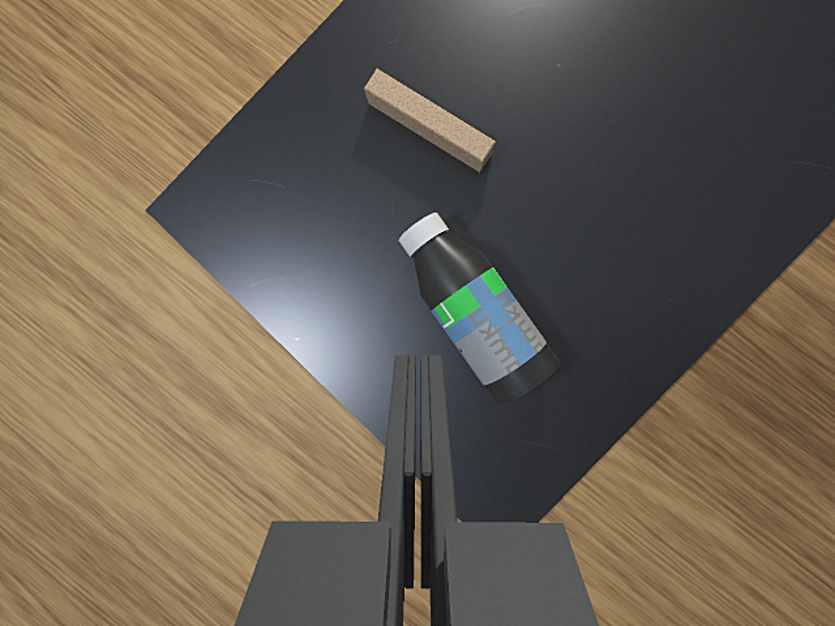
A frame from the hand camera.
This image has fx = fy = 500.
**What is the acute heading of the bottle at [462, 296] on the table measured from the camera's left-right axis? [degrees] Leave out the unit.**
55

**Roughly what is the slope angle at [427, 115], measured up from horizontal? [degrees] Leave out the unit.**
0

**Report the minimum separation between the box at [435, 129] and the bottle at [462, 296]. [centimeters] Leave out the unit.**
4.3

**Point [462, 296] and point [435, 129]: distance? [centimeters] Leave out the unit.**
11.2

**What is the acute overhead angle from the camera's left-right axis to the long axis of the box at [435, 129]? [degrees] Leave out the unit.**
33

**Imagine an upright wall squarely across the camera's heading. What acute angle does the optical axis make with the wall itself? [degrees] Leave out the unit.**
3

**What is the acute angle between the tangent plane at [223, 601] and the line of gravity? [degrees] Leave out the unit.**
90

